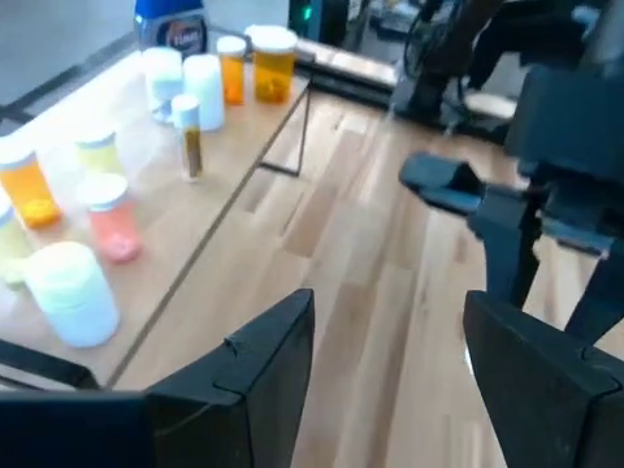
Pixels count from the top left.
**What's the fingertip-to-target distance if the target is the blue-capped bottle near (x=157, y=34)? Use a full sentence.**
Measured from the fingertips, the blue-capped bottle near (x=157, y=34) is 42.1 cm away.

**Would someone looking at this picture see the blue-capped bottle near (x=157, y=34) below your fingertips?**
No.

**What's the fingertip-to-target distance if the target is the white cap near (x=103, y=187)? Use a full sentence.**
Measured from the fingertips, the white cap near (x=103, y=187) is 22.2 cm away.

